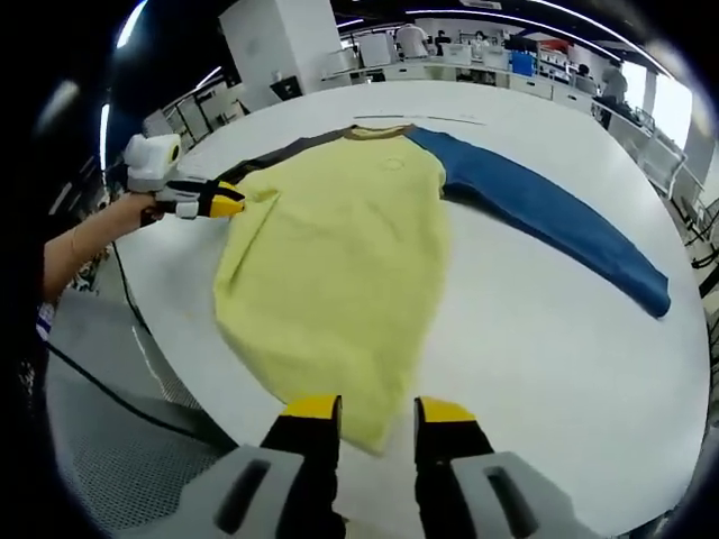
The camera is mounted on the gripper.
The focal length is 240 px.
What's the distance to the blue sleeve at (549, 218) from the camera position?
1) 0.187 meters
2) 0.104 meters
1)
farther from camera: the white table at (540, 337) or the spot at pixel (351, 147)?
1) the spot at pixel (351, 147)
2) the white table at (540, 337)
1)
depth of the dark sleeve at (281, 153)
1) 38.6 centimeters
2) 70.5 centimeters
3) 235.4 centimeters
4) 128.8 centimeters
1)
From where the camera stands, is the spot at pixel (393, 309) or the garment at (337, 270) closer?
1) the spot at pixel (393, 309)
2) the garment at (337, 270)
1)
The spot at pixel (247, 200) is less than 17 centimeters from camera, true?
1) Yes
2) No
2)
